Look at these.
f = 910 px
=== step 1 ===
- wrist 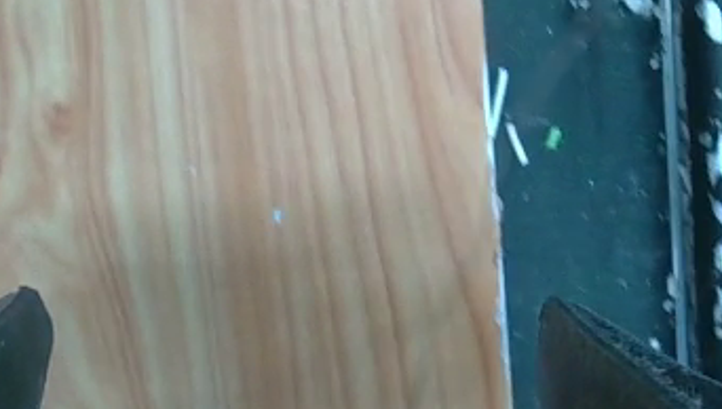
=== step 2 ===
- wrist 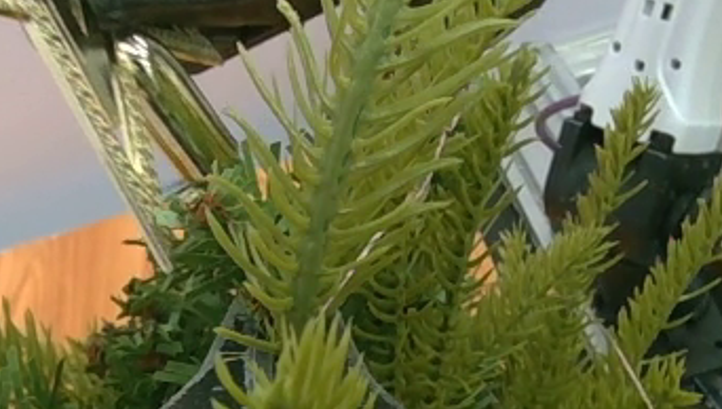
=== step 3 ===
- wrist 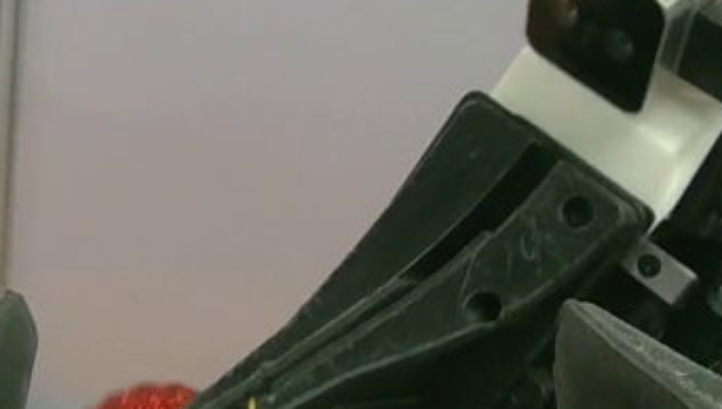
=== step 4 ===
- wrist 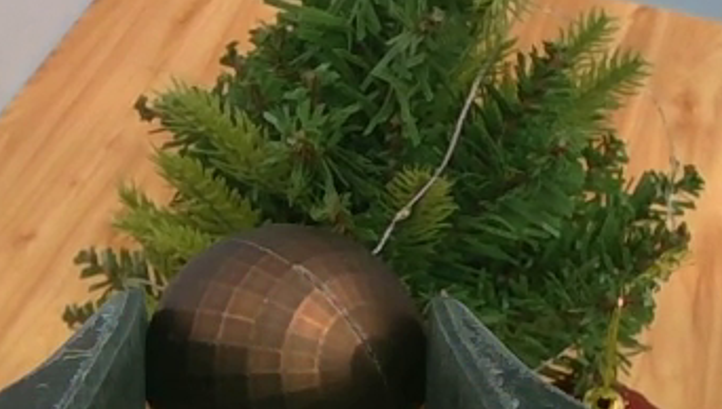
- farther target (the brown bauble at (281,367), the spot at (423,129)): The spot at (423,129).
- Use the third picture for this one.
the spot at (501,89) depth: 257 millimetres.
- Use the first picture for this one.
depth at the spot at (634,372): 112 millimetres.
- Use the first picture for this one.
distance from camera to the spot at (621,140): 171 millimetres.
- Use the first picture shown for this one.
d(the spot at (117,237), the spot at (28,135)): 23 millimetres.
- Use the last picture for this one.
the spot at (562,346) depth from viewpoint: 258 millimetres.
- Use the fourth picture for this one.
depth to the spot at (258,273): 140 millimetres.
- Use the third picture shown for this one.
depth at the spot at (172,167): 963 millimetres.
